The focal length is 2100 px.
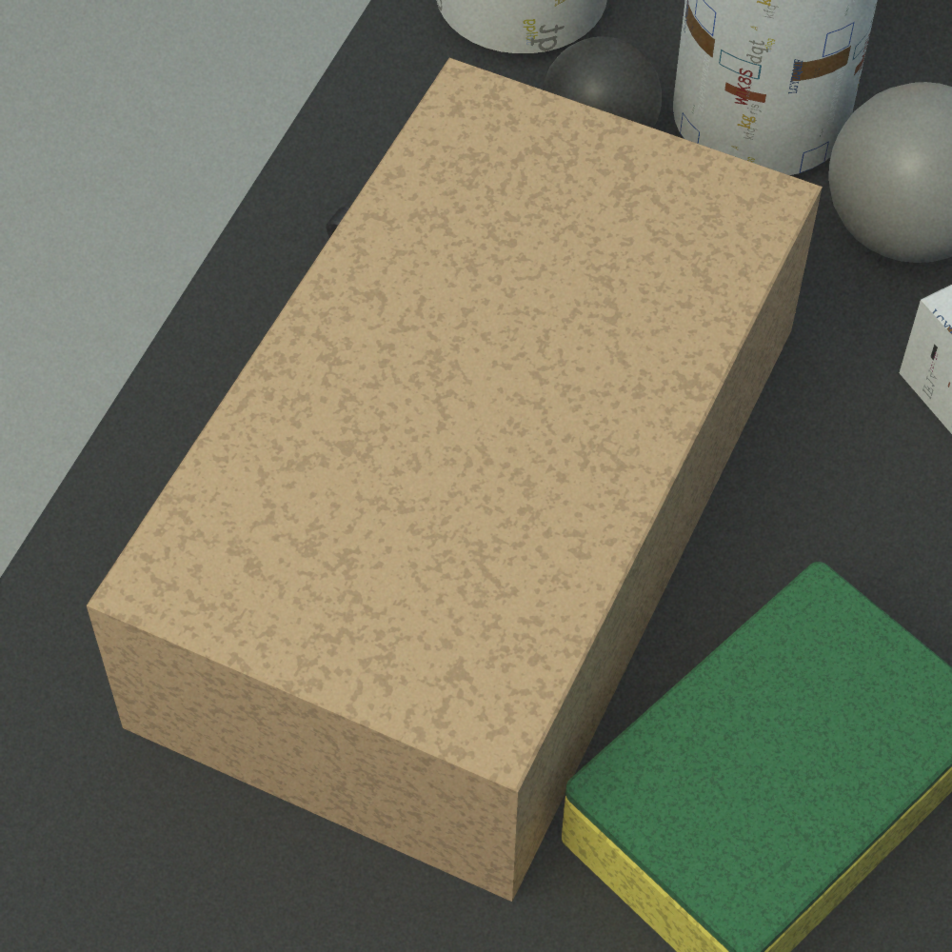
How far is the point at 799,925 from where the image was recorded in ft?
1.759

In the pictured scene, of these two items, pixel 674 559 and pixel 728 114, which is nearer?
pixel 674 559

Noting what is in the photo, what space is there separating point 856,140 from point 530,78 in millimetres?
129

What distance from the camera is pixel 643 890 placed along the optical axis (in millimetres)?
544

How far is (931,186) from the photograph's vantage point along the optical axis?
64.0cm

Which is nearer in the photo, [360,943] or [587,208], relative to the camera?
[360,943]

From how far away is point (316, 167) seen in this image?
2.314 ft

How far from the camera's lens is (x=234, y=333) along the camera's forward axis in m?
0.666

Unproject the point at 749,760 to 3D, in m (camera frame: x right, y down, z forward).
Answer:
(0.071, 0.074, 0.547)

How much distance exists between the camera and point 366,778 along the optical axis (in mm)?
538

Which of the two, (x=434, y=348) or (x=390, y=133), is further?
(x=390, y=133)

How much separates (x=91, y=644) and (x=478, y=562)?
5.19 inches

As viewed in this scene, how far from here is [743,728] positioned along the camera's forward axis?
552mm

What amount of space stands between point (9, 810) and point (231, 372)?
158mm

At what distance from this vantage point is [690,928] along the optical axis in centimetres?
53.4

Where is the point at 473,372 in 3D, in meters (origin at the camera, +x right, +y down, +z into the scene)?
(-0.001, -0.028, 0.571)

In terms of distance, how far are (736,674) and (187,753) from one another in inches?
6.02
